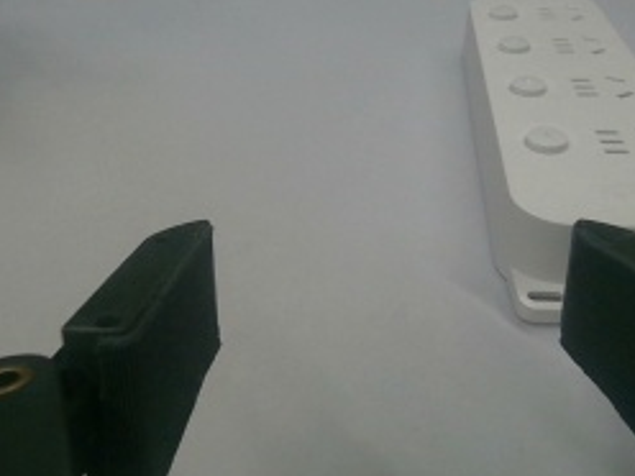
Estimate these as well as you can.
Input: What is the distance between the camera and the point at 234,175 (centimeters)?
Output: About 24.2 cm.
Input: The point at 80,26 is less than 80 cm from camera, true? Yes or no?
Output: Yes.
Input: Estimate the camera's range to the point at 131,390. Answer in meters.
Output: Estimated at 0.066 m.
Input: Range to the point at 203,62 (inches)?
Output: It's about 13.3 in away.
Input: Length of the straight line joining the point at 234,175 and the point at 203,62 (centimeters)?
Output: The distance is about 12.8 cm.
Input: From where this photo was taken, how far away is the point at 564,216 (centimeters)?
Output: 16.0 cm.
